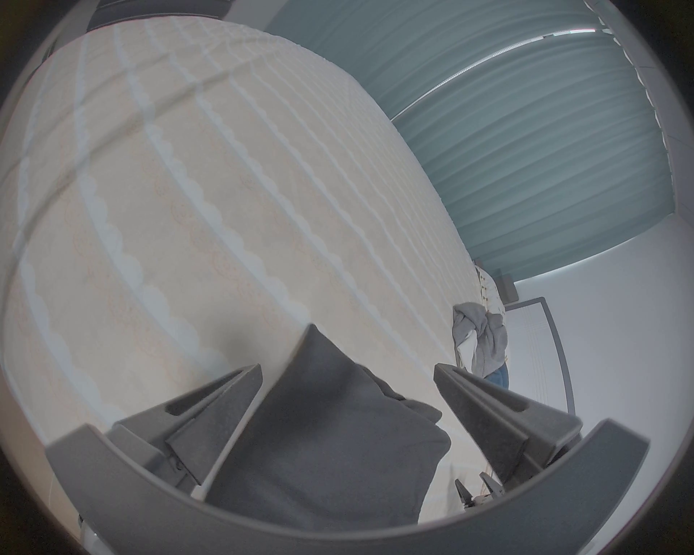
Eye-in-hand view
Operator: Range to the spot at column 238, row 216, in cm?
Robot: 15.0 cm.
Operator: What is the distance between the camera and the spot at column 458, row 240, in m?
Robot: 0.993 m.
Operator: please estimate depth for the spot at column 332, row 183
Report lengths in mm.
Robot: 263 mm.
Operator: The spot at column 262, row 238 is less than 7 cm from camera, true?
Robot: Nope.
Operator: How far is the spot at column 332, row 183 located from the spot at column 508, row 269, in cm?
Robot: 183.0 cm.
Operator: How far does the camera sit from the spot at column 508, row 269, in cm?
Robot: 135.2 cm.
